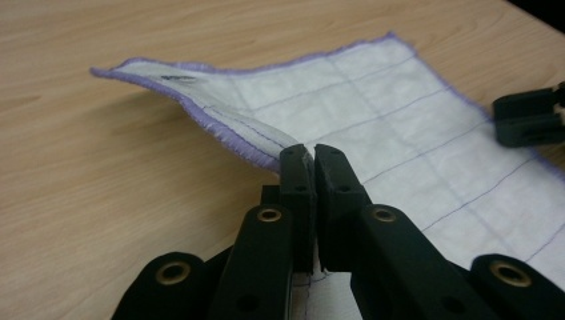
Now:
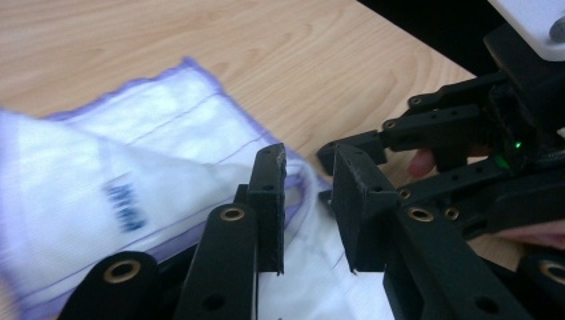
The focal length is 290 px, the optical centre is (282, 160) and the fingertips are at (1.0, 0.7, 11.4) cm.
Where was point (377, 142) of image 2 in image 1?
[552, 95]
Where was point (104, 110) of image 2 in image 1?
[344, 55]
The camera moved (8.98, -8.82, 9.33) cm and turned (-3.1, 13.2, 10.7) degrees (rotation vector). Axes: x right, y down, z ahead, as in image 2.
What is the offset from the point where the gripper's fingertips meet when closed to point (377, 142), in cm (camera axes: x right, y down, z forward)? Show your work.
In image 1: (552, 95)
Lens distortion: small
With the camera's turn undone = (552, 95) rotated by (3.1, -13.2, -10.7) degrees = (436, 53)
Shift in y = 53 - 142 = -89 px
Pixels from centre = 53 - 160 = -107 px
Depth = (focal length × move down - pixels from centre × move ahead) / shift = (290 × (-8.82) - (-107) × 9.33) / (-89) = (-2557.8 - (-998.31)) / (-89) = -1559.49 / (-89) = 17.5 cm
Right of the camera = (x - centre x) × depth / focal length = (377 - 282) × 17.5 / 290 = 5.7 cm
Down from the camera = (y - centre y) × depth / focal length = (142 - 160) × 17.5 / 290 = -1.1 cm
Offset = (right, down, depth) - fingertips = (5.7, -1.1, 17.5) - (1.0, 0.7, 11.4) = (4.7, -1.8, 6.1) cm
Between the fingers? no
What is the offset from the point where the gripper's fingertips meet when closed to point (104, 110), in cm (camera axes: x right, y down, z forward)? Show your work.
In image 1: (344, 55)
Lens distortion: small
With the camera's turn undone = (344, 55) rotated by (3.1, -13.2, -10.7) degrees = (255, 35)
Shift in x = 255 - 104 = 151 px
Pixels from centre = 255 - 282 = -27 px
Depth = (focal length × move right - pixels from centre × move ahead) / shift = (290 × 8.98 - (-27) × 9.33) / 151 = (2604.2 - (-251.91)) / 151 = 2856.11 / 151 = 18.9 cm
Right of the camera = (x - centre x) × depth / focal length = (104 - 282) × 18.9 / 290 = -11.6 cm
Down from the camera = (y - centre y) × depth / focal length = (110 - 160) × 18.9 / 290 = -3.3 cm
Offset = (right, down, depth) - fingertips = (-11.6, -3.3, 18.9) - (1.0, 0.7, 11.4) = (-12.6, -4.0, 7.5) cm
Between the fingers? no
